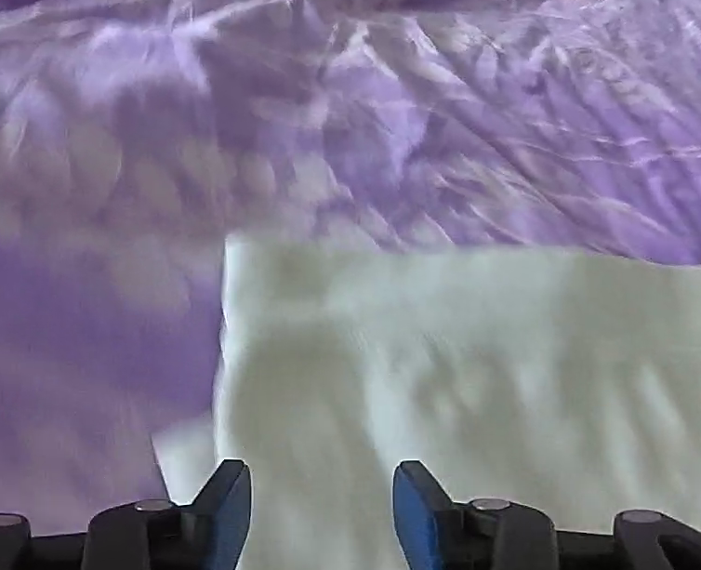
camera-nearest of the surface at x=38, y=18 and the surface at x=105, y=300	The surface at x=105, y=300.
camera-nearest of the surface at x=158, y=51 and the surface at x=589, y=134	The surface at x=158, y=51.
camera-nearest of the surface at x=341, y=199 and the surface at x=443, y=454	The surface at x=443, y=454.
camera-to-surface at x=416, y=307 distance	0.32 metres.
estimated 3D distance, the surface at x=589, y=134 to the surface at x=158, y=51	0.29 metres.
straight-line distance the surface at x=416, y=307 to the surface at x=105, y=300	0.14 metres.
